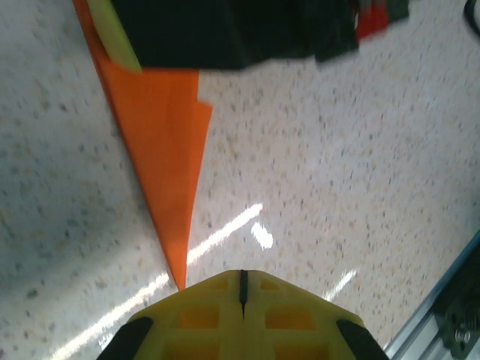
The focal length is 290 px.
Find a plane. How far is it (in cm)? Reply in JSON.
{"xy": [161, 143], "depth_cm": 13.2}
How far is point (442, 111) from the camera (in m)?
0.239
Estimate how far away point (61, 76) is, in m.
0.112
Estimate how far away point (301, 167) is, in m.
0.172
